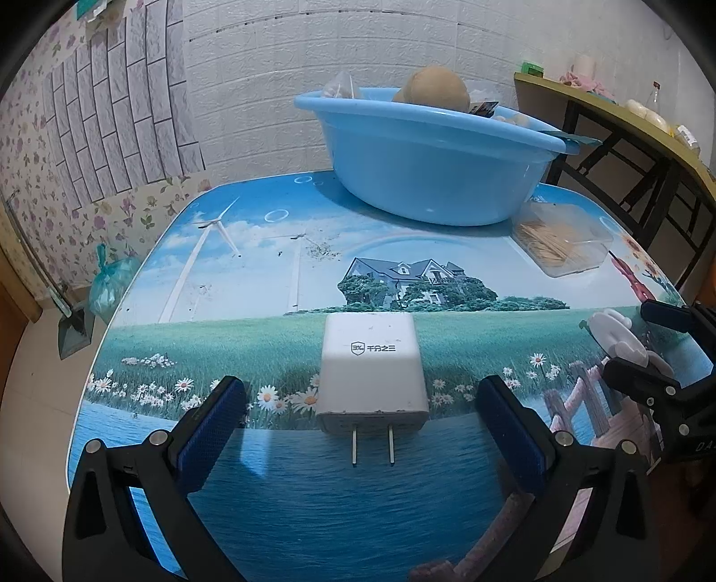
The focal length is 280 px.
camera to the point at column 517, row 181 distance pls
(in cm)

15.6 cm

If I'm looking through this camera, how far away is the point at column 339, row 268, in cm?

17.2 cm

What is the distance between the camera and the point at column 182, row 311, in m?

0.147 m

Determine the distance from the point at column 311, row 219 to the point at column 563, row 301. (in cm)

20.2 cm

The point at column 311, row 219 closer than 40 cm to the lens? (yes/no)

yes

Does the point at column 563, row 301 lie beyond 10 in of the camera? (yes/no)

no

